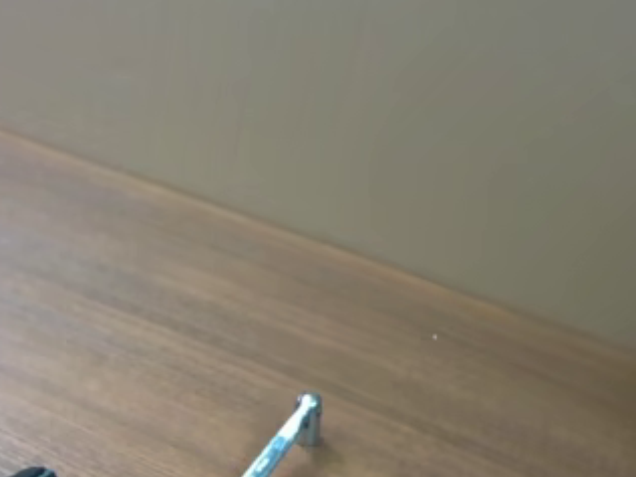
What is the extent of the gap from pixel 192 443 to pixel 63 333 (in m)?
0.13

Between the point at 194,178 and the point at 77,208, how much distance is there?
12.7 cm

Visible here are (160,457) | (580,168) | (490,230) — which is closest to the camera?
(160,457)

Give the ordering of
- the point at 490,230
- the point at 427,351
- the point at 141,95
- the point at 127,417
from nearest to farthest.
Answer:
the point at 127,417 → the point at 427,351 → the point at 490,230 → the point at 141,95

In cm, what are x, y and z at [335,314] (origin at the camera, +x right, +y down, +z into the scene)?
(1.5, 6.3, 53.8)

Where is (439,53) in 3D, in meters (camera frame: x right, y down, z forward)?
(0.108, -0.163, 0.574)

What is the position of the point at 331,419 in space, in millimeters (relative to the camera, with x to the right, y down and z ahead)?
(9, 116, 416)

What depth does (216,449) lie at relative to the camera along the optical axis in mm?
370

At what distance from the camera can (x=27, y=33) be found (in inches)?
28.34

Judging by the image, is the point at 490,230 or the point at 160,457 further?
the point at 490,230

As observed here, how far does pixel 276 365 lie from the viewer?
0.46 m

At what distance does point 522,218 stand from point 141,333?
34.8 cm

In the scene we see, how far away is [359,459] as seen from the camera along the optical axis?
1.262 ft

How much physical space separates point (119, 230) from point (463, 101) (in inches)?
12.86

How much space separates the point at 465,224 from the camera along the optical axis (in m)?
0.61

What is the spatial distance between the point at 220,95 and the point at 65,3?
0.19 m

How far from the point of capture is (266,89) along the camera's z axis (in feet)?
2.11

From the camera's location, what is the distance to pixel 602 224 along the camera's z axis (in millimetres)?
569

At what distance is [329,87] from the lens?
0.62 metres

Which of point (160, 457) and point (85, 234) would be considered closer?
point (160, 457)

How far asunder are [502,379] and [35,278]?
1.183 ft

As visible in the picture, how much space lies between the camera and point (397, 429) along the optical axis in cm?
41.7

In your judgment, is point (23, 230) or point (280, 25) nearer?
point (23, 230)
